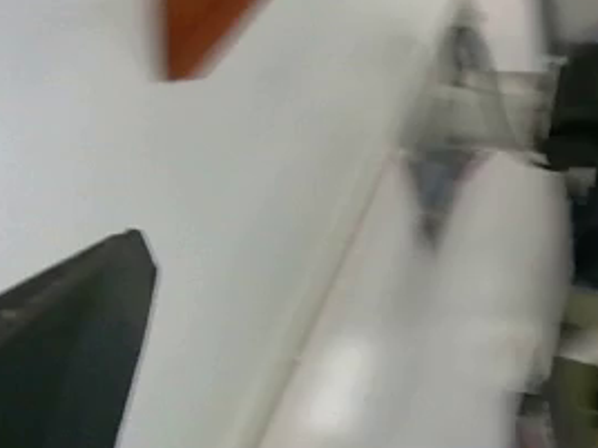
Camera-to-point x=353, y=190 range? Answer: 57 centimeters.
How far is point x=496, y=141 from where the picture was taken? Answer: 67 centimeters.
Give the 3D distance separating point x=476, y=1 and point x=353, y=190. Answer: 30 centimeters.
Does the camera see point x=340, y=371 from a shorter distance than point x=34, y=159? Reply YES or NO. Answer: NO.
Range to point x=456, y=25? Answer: 73 centimeters.
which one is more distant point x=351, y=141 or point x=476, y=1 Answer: Point x=476, y=1.
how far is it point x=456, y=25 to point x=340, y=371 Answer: 32 centimeters.
